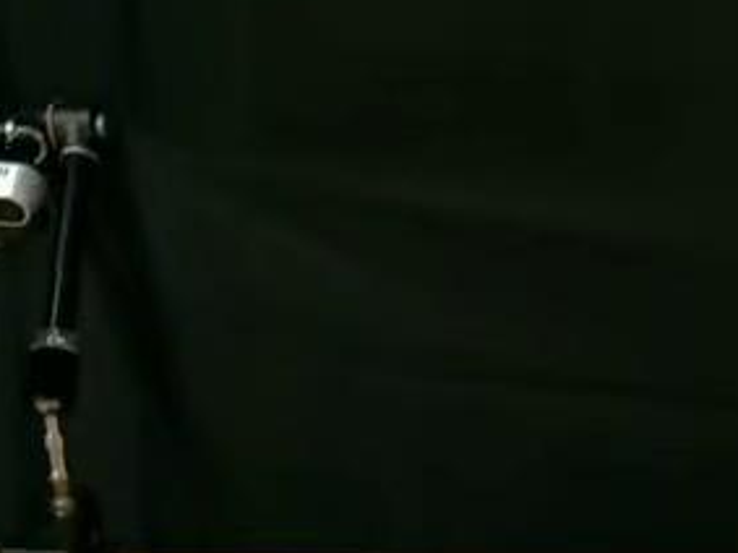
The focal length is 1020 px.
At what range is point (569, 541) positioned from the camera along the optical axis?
76.1 centimetres

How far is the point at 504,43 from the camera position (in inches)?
26.87

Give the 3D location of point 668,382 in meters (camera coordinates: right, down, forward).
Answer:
(0.220, 0.076, 0.720)

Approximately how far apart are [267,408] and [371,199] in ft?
0.578

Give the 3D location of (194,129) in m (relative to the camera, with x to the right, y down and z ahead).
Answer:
(-0.115, -0.098, 0.725)

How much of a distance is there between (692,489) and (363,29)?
0.407 metres

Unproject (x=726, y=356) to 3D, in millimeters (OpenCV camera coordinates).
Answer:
(259, 57, 710)

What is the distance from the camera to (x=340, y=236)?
72.9 cm

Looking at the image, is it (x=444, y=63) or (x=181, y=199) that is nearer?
(x=444, y=63)

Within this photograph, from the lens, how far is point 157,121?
28.62 inches

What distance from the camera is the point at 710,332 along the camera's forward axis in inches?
27.86

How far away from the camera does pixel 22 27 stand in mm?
723

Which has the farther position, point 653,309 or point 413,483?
point 413,483

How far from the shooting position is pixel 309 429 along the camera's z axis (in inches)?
30.17

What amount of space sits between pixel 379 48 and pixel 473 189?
0.111m

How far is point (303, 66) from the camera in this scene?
704 mm

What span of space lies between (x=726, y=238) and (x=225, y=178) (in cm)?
35.0

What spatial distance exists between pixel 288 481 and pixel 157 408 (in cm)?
11.1

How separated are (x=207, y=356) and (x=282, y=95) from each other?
0.196 m

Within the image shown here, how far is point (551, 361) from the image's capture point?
0.729m

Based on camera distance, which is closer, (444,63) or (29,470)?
(444,63)
